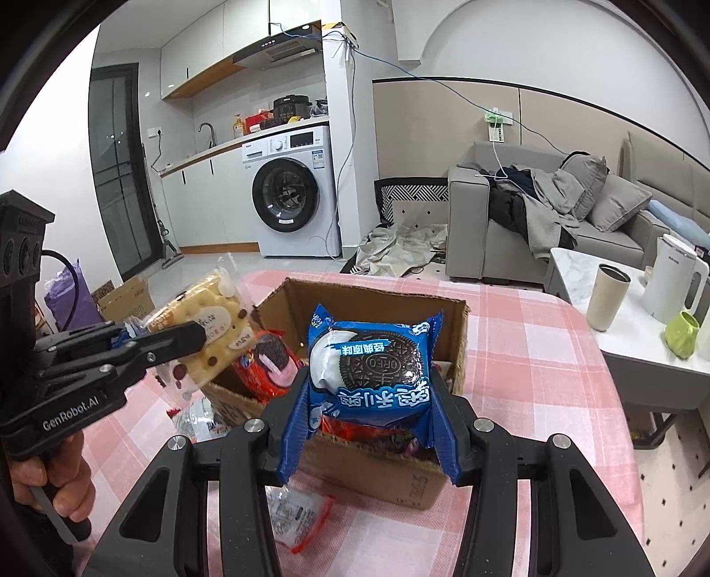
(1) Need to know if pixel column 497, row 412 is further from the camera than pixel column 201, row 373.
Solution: Yes.
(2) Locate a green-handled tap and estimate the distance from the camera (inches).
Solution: No green-handled tap visible.
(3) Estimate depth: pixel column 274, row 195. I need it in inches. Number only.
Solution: 74.5
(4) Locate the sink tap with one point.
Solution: column 213, row 139
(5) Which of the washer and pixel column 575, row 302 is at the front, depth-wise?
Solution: pixel column 575, row 302
